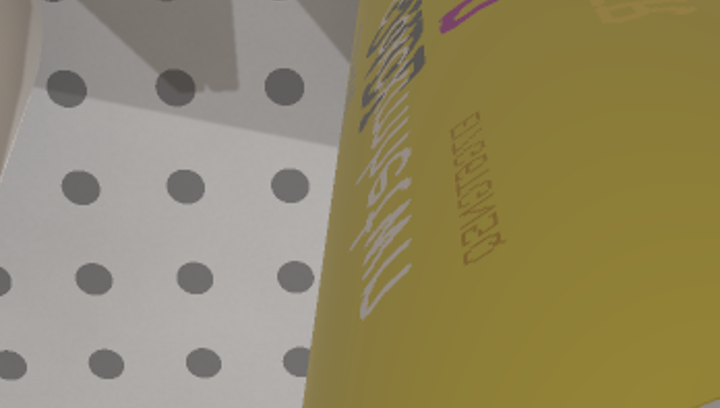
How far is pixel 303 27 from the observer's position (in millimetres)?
163

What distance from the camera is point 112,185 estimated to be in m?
0.175

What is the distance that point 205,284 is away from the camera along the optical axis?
0.599 feet

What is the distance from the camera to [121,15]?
16.3 cm

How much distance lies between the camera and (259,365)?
18.9 cm

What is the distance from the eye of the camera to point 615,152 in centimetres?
5.2

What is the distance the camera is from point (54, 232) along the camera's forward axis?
0.179 metres
